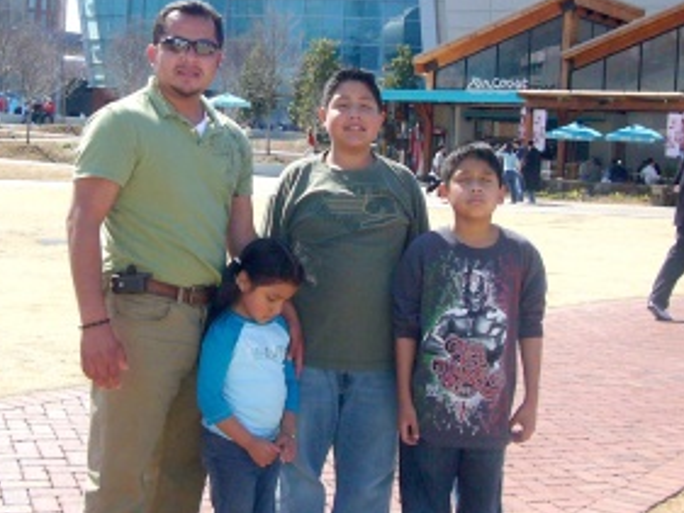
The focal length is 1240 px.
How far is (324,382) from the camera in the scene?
3932 millimetres

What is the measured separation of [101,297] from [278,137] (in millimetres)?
60778

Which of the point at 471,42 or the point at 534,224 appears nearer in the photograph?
the point at 534,224

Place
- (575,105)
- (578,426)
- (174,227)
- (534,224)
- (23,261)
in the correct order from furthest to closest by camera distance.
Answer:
(575,105) > (534,224) > (23,261) > (578,426) > (174,227)

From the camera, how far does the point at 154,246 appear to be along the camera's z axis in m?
3.56

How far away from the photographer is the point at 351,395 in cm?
395

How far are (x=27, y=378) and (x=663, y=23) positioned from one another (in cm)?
3476

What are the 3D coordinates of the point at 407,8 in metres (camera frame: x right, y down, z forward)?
(3.96, -15.01, 74.99)

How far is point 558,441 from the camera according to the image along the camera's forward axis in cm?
652

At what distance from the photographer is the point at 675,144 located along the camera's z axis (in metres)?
33.5

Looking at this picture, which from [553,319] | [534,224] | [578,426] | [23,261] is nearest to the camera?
[578,426]

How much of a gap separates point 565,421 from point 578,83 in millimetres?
34841

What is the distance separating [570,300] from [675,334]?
6.71 ft

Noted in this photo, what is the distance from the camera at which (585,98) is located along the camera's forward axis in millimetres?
38635

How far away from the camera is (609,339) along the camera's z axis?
984 centimetres

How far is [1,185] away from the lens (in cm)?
2769

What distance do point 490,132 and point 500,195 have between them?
1569 inches

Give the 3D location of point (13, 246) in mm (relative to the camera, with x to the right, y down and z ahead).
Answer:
(-3964, -112, 14762)

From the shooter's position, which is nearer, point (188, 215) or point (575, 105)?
point (188, 215)

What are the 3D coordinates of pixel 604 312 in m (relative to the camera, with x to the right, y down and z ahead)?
(2.33, 0.49, 11.36)

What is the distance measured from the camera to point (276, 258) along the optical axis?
11.6 feet

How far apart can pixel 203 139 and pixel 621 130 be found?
34.4 metres
